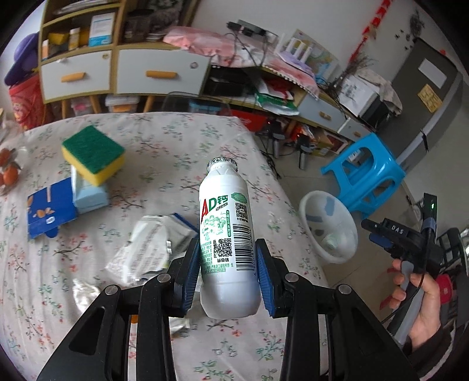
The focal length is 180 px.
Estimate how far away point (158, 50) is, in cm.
45.9
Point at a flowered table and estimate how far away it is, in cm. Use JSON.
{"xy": [176, 138], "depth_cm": 32.1}
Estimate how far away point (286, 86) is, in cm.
83.9
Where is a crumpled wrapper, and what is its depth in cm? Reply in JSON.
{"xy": [147, 243], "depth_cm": 17.3}
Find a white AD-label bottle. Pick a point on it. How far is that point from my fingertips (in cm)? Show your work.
Where the fingertips would meet: at (228, 243), depth ≈ 13.1 cm
White AD-label bottle: at (224, 211), depth ≈ 10.9 cm
Forward = object depth - fingertip depth = 10.9 - 13.1 = -2.2 cm
Right of the fingertips ≈ -0.2 cm
Down from the fingertips ≈ -2.6 cm
Distance = sqrt(forward^2 + right^2 + down^2) = sqrt((-2.2)^2 + (-0.2)^2 + (-2.6)^2) = 3.4 cm
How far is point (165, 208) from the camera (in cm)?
23.9
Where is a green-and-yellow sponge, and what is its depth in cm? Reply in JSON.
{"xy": [92, 154], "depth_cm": 17.1}
